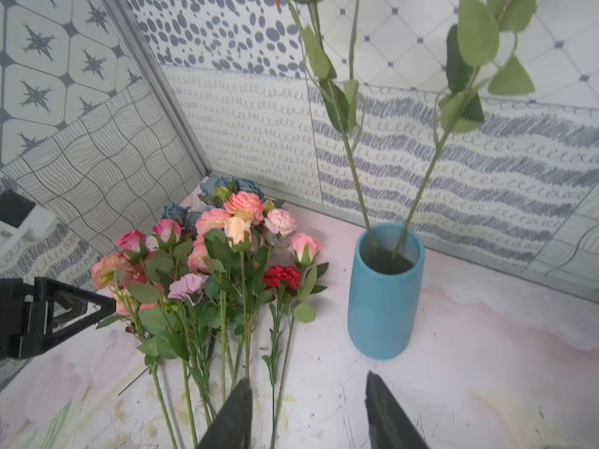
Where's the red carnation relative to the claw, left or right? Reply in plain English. To line up with the red carnation, the gripper must shift left.
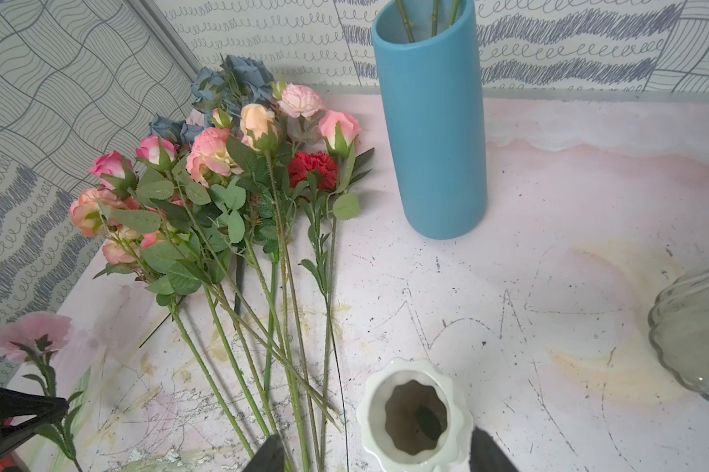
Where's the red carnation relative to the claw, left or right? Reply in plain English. To line up with the red carnation, the gripper must shift left.
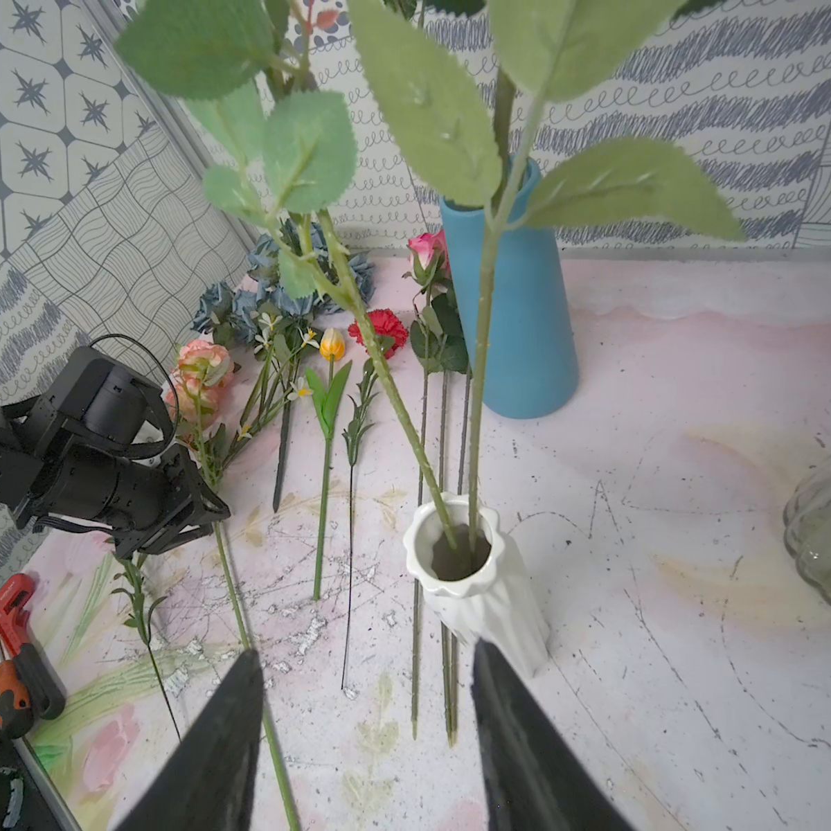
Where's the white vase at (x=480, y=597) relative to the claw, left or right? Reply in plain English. To line up with the white vase at (x=480, y=597), the gripper must shift right.
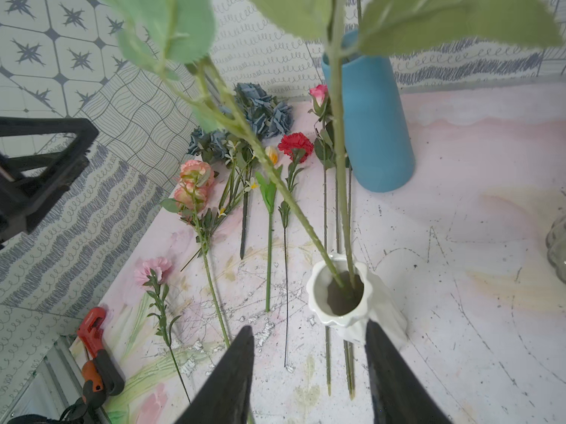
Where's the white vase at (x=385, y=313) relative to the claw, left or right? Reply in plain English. To line up with the white vase at (x=385, y=313), the gripper must shift right.
